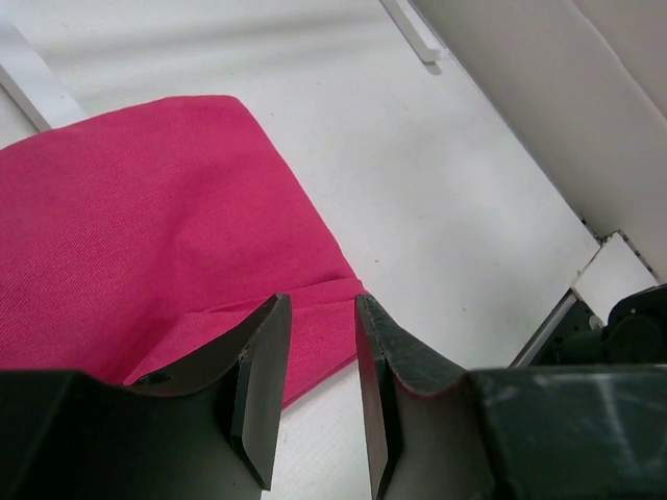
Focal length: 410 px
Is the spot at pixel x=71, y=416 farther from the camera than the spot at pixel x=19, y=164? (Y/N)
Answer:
N.
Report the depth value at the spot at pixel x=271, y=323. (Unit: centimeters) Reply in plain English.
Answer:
About 11.5 centimetres from the camera.
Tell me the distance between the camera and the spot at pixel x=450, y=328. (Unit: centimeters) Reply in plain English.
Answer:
I'd estimate 40.2 centimetres.
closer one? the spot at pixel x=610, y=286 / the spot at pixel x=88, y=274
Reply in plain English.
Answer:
Looks like the spot at pixel x=88, y=274.
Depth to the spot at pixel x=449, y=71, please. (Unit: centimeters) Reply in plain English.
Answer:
Maybe 61.2 centimetres.
